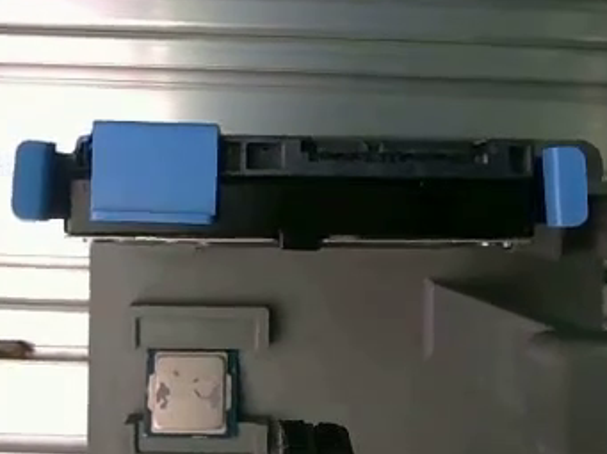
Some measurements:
Q: For a 1.5 centimetres opening, is the processor chip @ (189,385) narrow enough? (yes/no)
A: No.
